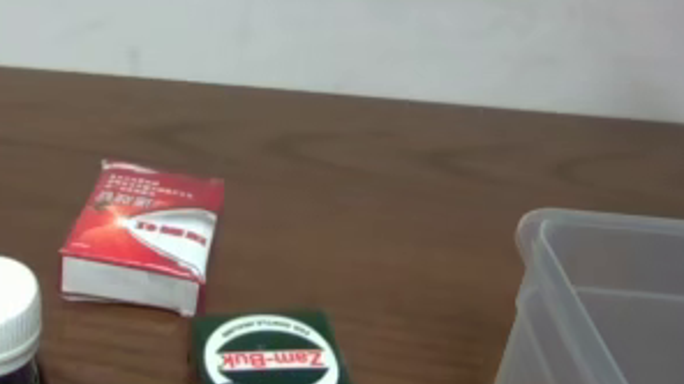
The spot at 622,290 appears at a camera distance of 324 millimeters.
The segment joining the spot at 393,352 and the spot at 555,368 has a length of 117 millimeters.
The distance between the lens and the spot at 123,283 is 346 millimeters.
From the lens, the spot at 206,47 is about 594 millimeters away.
Comparing how far the spot at 393,352 and the spot at 310,234 are from the camera, the farther is the spot at 310,234.
The distance from the camera to the spot at 555,368 is 263 millimeters.
